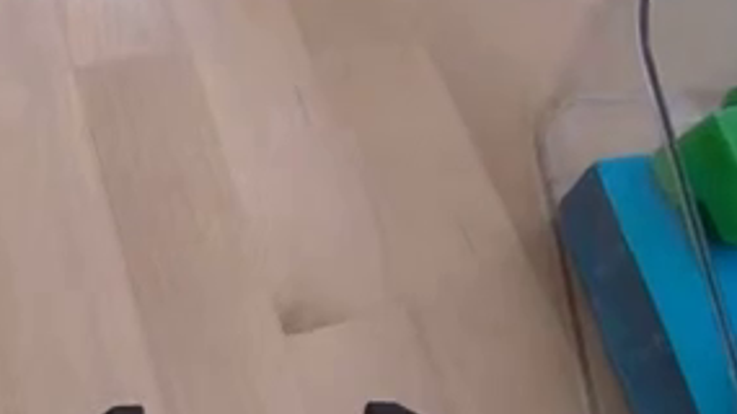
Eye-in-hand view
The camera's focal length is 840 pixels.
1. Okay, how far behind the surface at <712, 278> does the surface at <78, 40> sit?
5.1cm
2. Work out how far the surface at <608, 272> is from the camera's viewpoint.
30.1cm
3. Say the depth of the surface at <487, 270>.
31.5cm
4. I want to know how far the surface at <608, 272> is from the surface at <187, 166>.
15.2cm
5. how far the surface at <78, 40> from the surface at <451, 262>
17.2cm
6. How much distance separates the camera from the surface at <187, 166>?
31.3cm
